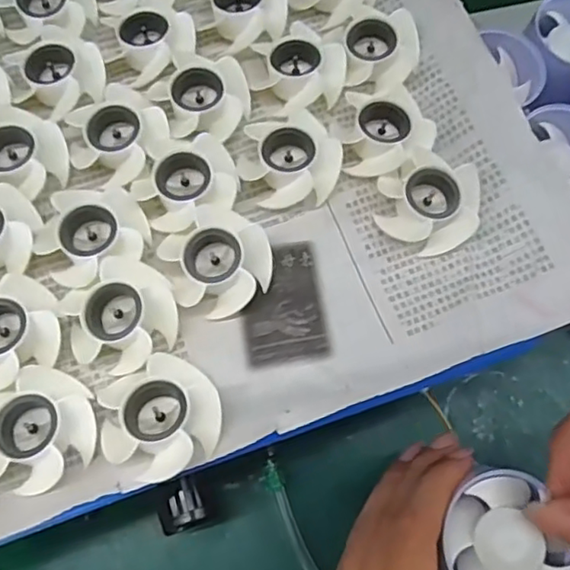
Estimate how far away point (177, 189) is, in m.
0.247
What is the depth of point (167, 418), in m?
0.211
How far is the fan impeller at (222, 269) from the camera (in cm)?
24.4
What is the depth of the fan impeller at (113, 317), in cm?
23.6
